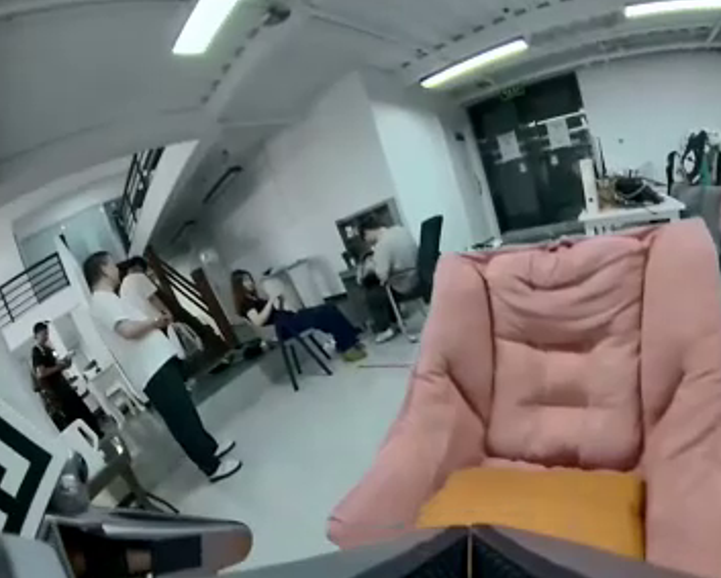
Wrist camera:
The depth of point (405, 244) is 254.9 centimeters.
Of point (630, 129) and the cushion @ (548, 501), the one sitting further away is point (630, 129).
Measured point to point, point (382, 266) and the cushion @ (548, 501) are 222.3 centimeters apart.
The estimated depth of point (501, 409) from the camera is 60.2 centimeters.
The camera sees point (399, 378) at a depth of 213.1 centimeters.
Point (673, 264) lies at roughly 37.7 centimeters from the camera.
